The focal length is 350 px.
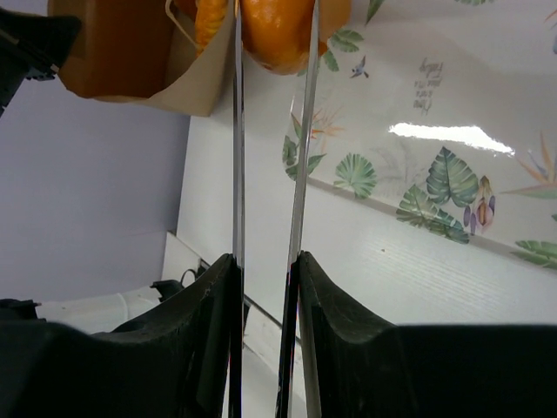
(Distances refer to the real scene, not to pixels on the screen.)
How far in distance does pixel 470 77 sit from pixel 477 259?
0.647 ft

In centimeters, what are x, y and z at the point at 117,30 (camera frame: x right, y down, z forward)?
(-24.6, -27.3, 51.5)

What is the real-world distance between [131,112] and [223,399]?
2.691ft

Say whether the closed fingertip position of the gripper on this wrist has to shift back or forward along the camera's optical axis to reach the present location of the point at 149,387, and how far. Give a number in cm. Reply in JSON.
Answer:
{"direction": "back", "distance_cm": 9.7}

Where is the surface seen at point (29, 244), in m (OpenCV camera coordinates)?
(-0.554, 0.072, 0.750)

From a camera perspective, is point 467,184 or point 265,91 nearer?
point 467,184

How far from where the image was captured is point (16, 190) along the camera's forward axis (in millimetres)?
702

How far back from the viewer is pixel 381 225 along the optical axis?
457mm

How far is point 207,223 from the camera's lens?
0.789m

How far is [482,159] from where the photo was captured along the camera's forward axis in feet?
1.188

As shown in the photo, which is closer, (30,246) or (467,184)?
(467,184)

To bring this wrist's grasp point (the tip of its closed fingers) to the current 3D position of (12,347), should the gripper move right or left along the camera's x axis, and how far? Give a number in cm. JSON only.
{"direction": "left", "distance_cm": 2.0}

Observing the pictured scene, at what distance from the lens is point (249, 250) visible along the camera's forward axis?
2.215 ft

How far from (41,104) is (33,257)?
1.109 feet

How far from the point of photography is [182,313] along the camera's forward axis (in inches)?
3.18

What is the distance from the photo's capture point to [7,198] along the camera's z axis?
69.7 cm

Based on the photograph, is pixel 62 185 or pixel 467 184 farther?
pixel 62 185

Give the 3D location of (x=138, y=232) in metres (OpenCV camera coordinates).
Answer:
(-0.373, 0.057, 0.905)

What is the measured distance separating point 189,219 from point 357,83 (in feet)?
1.774

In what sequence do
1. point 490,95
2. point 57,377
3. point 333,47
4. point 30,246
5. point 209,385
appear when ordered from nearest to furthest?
point 57,377 < point 209,385 < point 490,95 < point 333,47 < point 30,246

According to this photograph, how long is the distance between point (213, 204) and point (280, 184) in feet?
0.737

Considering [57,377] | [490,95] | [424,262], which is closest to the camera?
[57,377]

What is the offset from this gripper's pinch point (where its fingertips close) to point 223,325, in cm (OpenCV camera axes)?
(-1.1, 1.3, -5.3)

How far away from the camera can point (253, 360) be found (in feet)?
2.221

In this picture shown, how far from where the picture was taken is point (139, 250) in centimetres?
92.3

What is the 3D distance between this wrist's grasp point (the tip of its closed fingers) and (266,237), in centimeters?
48.7

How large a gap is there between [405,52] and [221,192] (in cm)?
45.2
